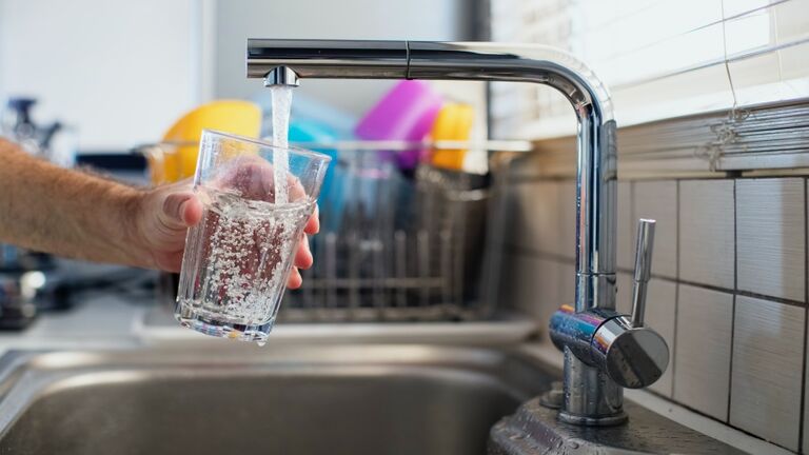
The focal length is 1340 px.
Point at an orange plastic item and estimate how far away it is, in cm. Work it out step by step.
Pixel: (452, 132)
Edges: (445, 167), (458, 103)
Span in the image = √((458 - 445)² + (167 - 103)²) = 65 px
Physical span ≈ 6.5 cm
Depth = focal length × physical span / span in the image = 1340 × 6.5 / 65 = 134.0 cm
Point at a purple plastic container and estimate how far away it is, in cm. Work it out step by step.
Pixel: (402, 118)
Edges: (382, 139), (430, 87)
Span in the image = √((430 - 382)² + (139 - 87)²) = 71 px
Physical span ≈ 7.2 cm
Depth = focal length × physical span / span in the image = 1340 × 7.2 / 71 = 135.9 cm
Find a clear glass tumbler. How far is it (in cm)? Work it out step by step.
Pixel: (244, 233)
Edges: (219, 336), (268, 142)
Span in the image = √((268 - 219)² + (336 - 142)²) = 200 px
Physical span ≈ 13.4 cm
Depth = focal length × physical span / span in the image = 1340 × 13.4 / 200 = 89.8 cm
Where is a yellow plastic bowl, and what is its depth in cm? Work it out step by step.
Pixel: (206, 120)
Edges: (153, 172), (254, 103)
Span in the image = √((254 - 153)² + (172 - 103)²) = 122 px
Physical span ≈ 11.5 cm
Depth = focal length × physical span / span in the image = 1340 × 11.5 / 122 = 126.3 cm
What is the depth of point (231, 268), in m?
0.91
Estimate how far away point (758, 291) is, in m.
0.95
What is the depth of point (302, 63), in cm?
88.7
